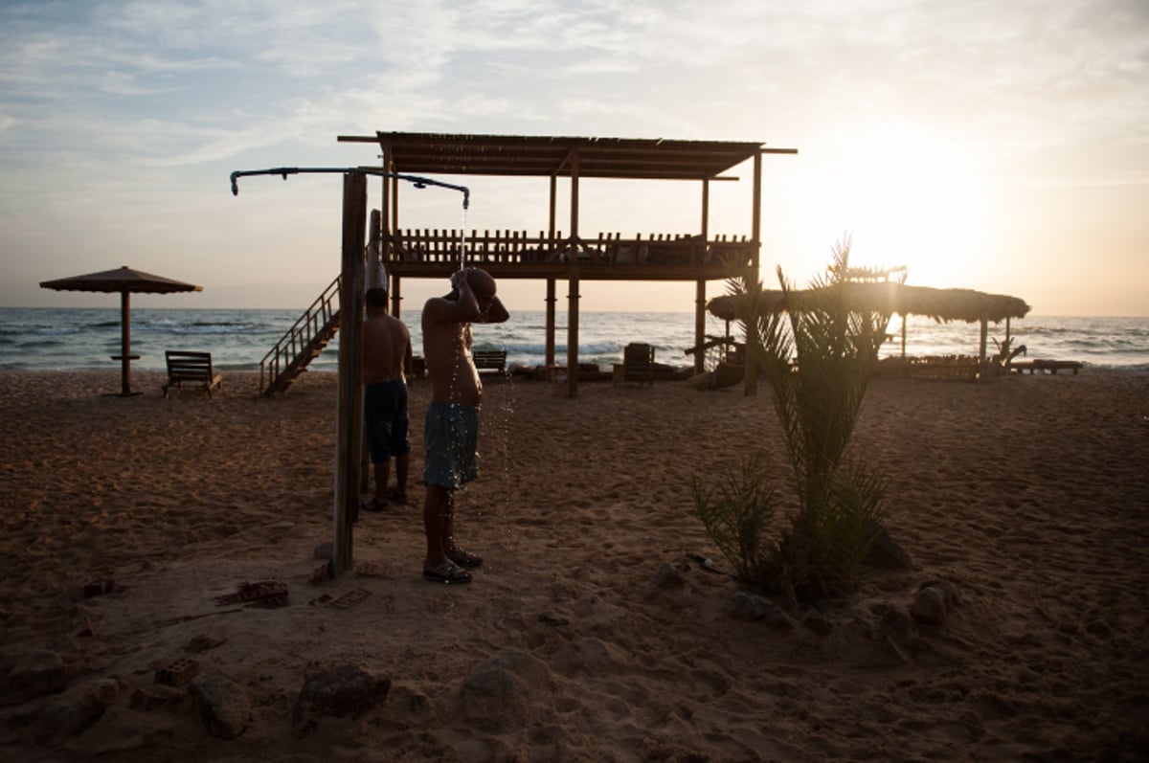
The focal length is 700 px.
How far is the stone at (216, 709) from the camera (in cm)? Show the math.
Endpoints: (221, 674), (221, 738)
True size ≈ 26.9 cm
Size in pixels = 738 - 674 = 64 px
Depth = focal length · true size / size in pixels = 700 · 26.9 / 64 = 294.2 cm
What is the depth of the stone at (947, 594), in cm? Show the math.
Endpoints: (919, 585), (960, 603)
True size ≈ 27.7 cm
Size in pixels = √((960 - 919)² + (603 - 585)²) = 45 px
Depth = focal length · true size / size in pixels = 700 · 27.7 / 45 = 430.9 cm
